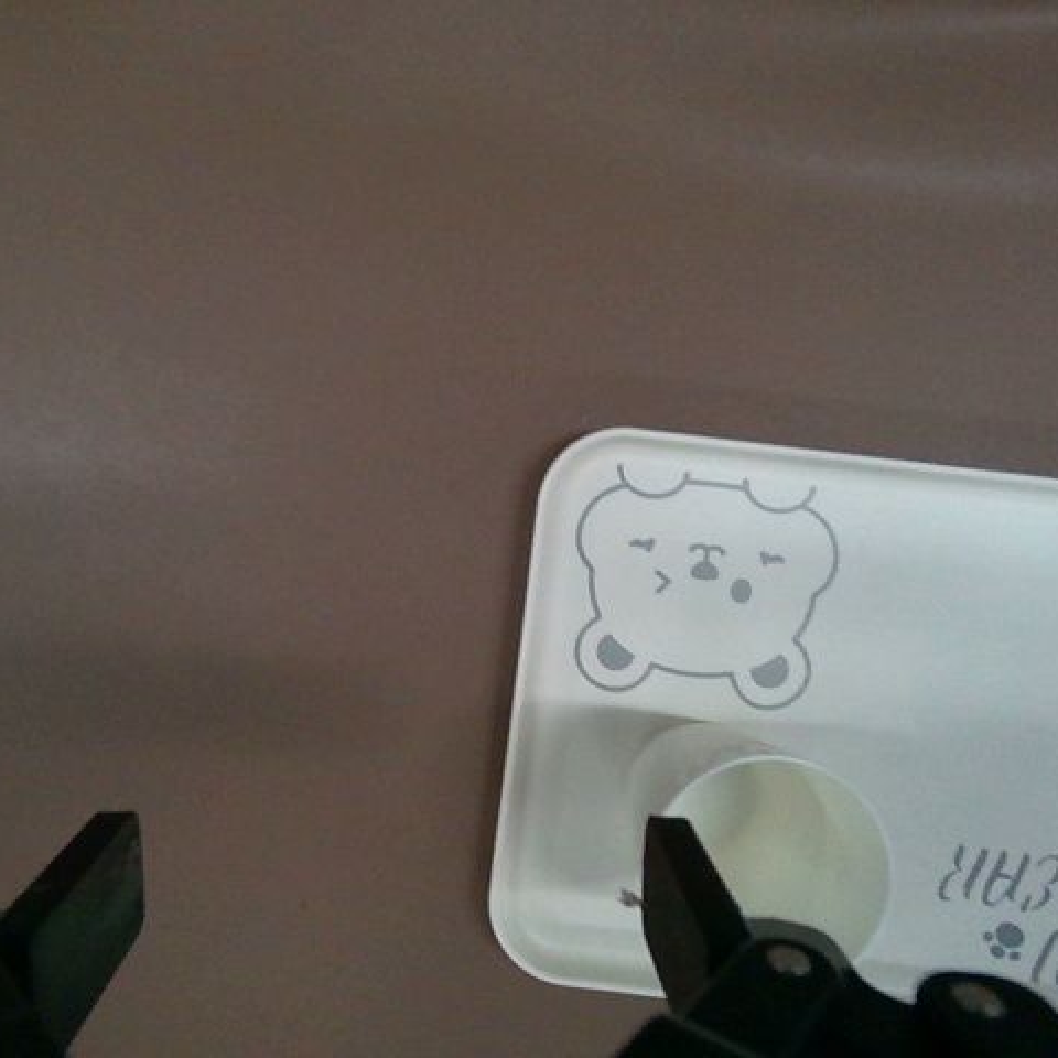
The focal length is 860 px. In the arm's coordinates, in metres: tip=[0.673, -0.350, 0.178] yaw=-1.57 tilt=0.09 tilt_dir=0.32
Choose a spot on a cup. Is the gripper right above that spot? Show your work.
Cup: pixel (770, 851)
Where the gripper would land: (434, 692)
Offset right in the image ≈ 0.133 m
Offset up in the image ≈ -0.065 m
Image right, in the arm's axes = (cos(yaw), sin(yaw)) = (cos(-1.57), sin(-1.57)) = (0.001, -1.000)
Image up, in the arm's axes = (-sin(yaw), cos(yaw)) = (1.000, 0.001)
Move = offset right * image right + offset up * image up = 0.133 * (0.001, -1.000) + (-0.065) * (1.000, 0.001) = (-0.065, -0.133) m
New position = tip + move = (0.673, -0.350) + (-0.065, -0.133) = (0.608, -0.483) m
Distance to move = sqrt((-0.065)^2 + (-0.133)^2) = 0.148 m
Lined up (within 0.02 m)? 0.148 >= 0.02, so no
